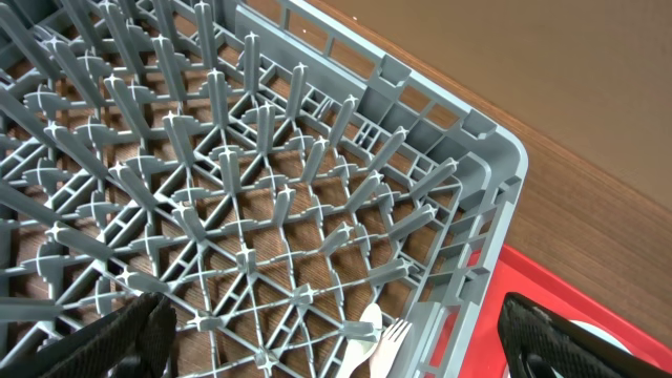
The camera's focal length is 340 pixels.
- which nearer pixel x=512, y=190 or the rack at pixel x=494, y=180: Pixel x=512, y=190
- estimated depth of pixel x=265, y=273: 31.3 cm
- the white fork at pixel x=387, y=341 camera depth: 29.7 cm
- range to pixel x=387, y=277: 30.7 cm
- pixel x=36, y=187 z-depth: 29.8 cm
- pixel x=61, y=179 camera depth: 29.6 cm
